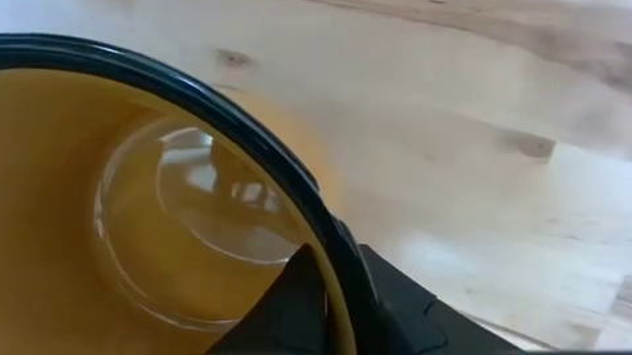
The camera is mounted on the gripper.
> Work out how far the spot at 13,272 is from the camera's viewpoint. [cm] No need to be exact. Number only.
13
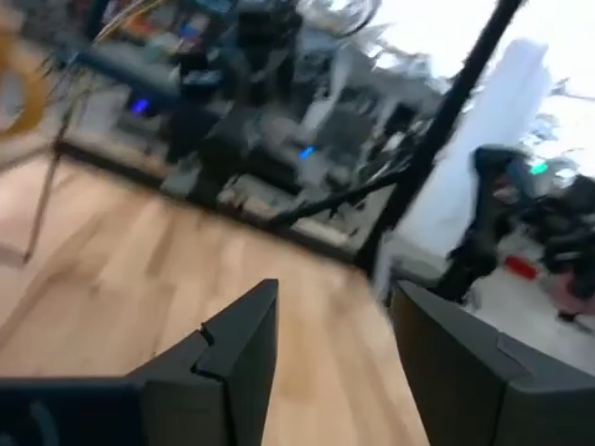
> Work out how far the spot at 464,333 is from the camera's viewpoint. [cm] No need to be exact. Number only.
7
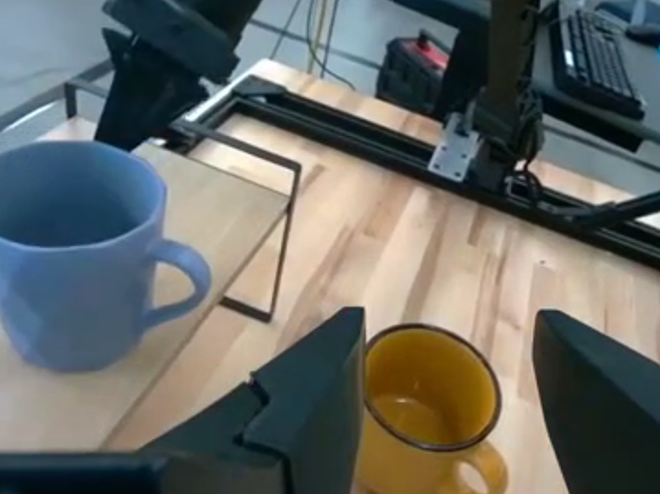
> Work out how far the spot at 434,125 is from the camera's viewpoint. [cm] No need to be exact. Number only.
103
